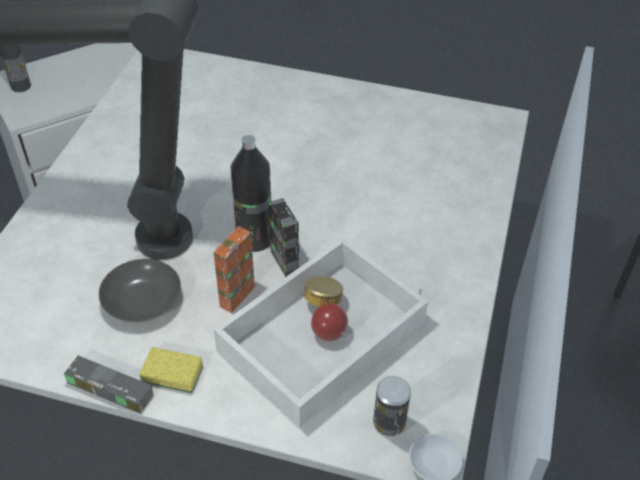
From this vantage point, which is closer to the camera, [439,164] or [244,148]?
[244,148]

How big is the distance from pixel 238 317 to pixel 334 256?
0.942 feet

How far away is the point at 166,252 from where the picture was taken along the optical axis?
6.441 ft

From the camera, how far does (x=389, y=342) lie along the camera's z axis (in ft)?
5.846

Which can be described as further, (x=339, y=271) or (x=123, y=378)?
(x=339, y=271)

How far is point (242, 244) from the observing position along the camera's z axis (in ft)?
5.850

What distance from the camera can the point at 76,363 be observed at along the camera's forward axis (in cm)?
173.8

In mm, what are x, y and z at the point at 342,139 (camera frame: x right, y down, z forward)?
(61, -272, 2288)

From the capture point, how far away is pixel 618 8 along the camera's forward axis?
428.9 centimetres

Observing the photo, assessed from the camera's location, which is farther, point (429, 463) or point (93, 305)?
point (93, 305)

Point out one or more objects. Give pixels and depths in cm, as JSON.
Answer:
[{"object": "can", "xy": [323, 291], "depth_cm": 183.1}, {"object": "bottle", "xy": [252, 192], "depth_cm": 186.1}]

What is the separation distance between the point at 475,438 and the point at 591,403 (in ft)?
1.338

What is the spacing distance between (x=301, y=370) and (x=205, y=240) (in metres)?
0.441

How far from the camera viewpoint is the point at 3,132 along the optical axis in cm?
260.6

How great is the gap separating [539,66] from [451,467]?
8.992 feet

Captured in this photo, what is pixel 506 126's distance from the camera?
2.334 metres

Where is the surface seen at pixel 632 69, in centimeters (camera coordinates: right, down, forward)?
(145.4, -79.3, 393.3)

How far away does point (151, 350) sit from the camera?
1770 millimetres
